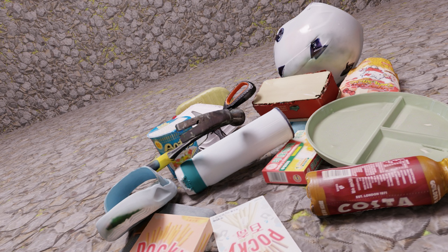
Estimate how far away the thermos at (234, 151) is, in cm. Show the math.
Edge pixels: (180, 183), (288, 120)
Real size across the view ≈ 23.1 cm
Apparent size = √((288 − 180)² + (183 − 120)²) = 125 px
Focal length ≈ 320 px
Distance from the camera = focal length × real size ÷ apparent size = 320 × 23.1 ÷ 125 = 59.1 cm
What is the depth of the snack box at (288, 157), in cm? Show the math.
Edge pixels: (306, 137), (265, 182)
Real size across the view ≈ 10.6 cm
Apparent size = √((306 − 265)² + (182 − 137)²) = 61 px
Distance from the camera = focal length × real size ÷ apparent size = 320 × 10.6 ÷ 61 = 55.6 cm
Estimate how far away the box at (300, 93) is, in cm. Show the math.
Edge pixels: (252, 105), (339, 91)
Real size across the view ≈ 18.4 cm
Apparent size = √((339 − 252)² + (105 − 91)²) = 88 px
Distance from the camera = focal length × real size ÷ apparent size = 320 × 18.4 ÷ 88 = 66.9 cm
